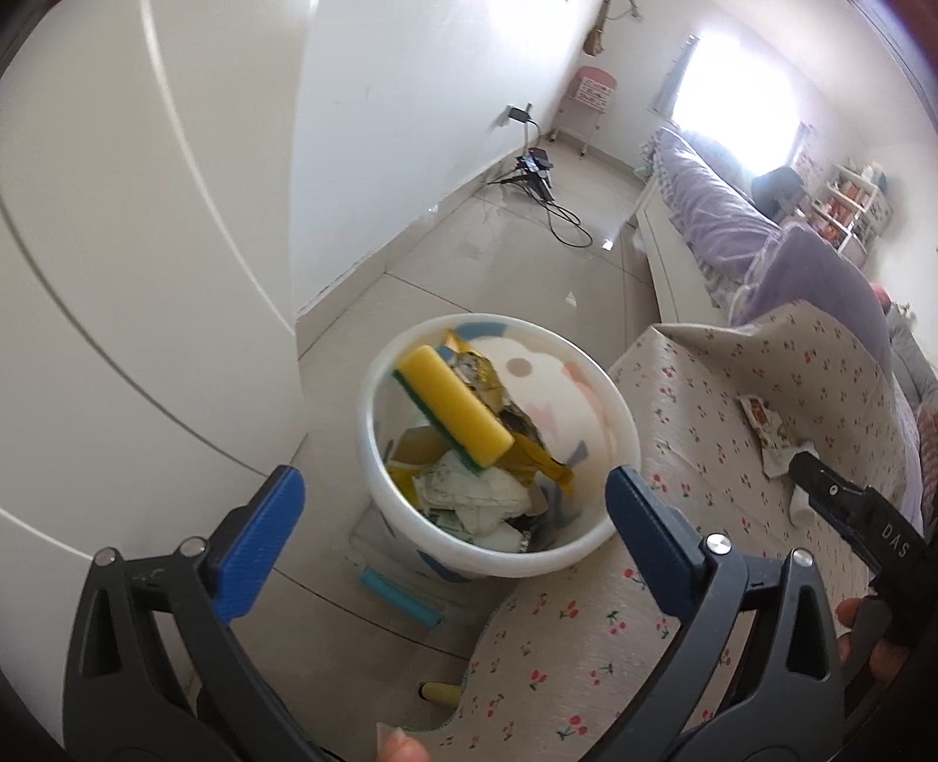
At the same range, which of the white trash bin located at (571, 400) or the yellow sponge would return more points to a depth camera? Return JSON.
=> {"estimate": "the white trash bin"}
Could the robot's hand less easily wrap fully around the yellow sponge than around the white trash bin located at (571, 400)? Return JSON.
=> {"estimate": "no"}
